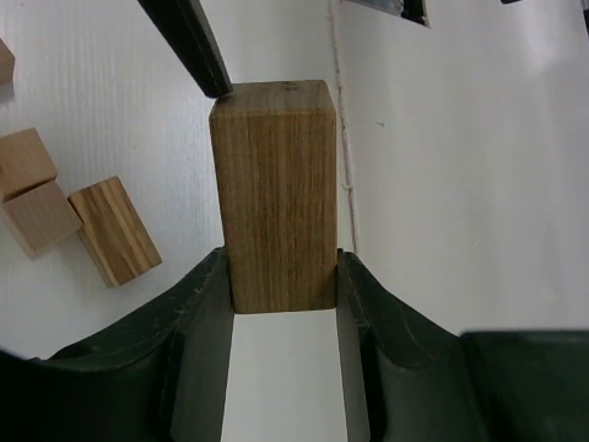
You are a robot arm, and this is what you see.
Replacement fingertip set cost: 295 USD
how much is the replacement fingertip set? 295 USD
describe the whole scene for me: Two black gripper fingers reach in from the bottom with a wooden block between them, and a dark rod-like part comes in from the top to the block's upper end. Several other wooden blocks sit on the left on a pale surface. The right side is mostly empty, with a few dark objects cut off at the top edge.
Estimate the distance between the camera and pixel (286, 157). Answer in cm. Leave out the unit. 11.6
Of the two, pixel (201, 429) and pixel (131, 294), which one is farther back? pixel (131, 294)
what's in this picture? A wooden block between two black gripper fingers, with more wooden blocks on a pale surface off to the left.
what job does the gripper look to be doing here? handling wooden blocks
Is the long block at (275, 192) or the table at (500, 217) the nearer one? long block
